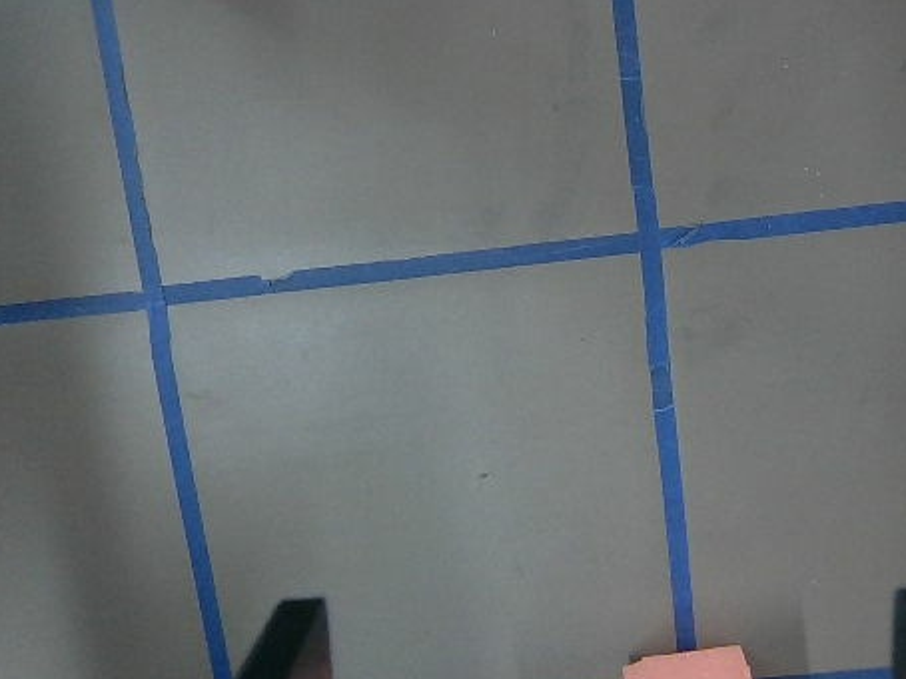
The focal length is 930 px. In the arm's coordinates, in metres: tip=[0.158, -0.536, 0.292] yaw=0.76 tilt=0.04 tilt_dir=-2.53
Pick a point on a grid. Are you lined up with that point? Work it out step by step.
Grid: at (649, 240)
Going straight down, the gripper lands at: (588, 335)
Gap right in the image ≈ 0.029 m
Gap up in the image ≈ 0.045 m
Image right, in the arm's axes = (cos(yaw), sin(yaw)) = (cos(0.76), sin(0.76)) = (0.725, 0.689)
Image up, in the arm's axes = (-sin(yaw), cos(yaw)) = (-0.689, 0.725)
Move = gap right · image right + gap up · image up = 0.029 · (0.725, 0.689) + 0.045 · (-0.689, 0.725) = (-0.010, 0.053) m
New position = tip + move = (0.158, -0.536) + (-0.010, 0.053) = (0.148, -0.483) m
Distance to move = √((-0.010)² + 0.053²) = 0.054 m
Lined up (within 0.02 m)? 0.054 ≥ 0.02, so no
